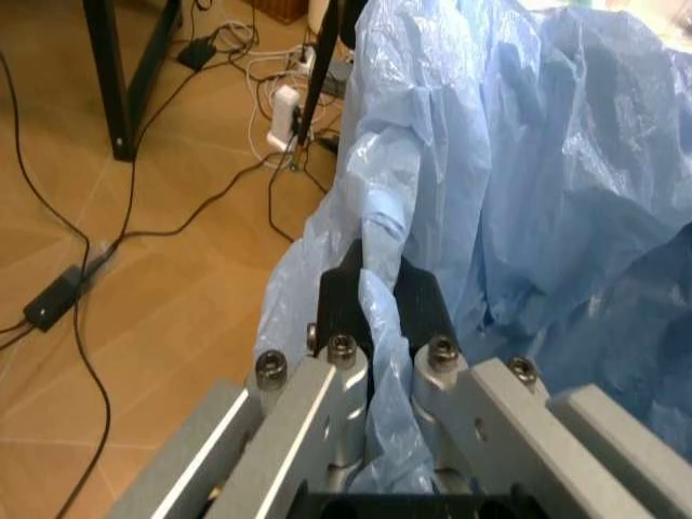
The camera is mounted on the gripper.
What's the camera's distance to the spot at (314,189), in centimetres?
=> 126.4
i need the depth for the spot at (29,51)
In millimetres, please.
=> 1220
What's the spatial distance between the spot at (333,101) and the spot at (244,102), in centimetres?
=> 40.0
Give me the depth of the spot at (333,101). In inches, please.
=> 62.4
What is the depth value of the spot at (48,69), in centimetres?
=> 119.9
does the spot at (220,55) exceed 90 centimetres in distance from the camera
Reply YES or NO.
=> YES
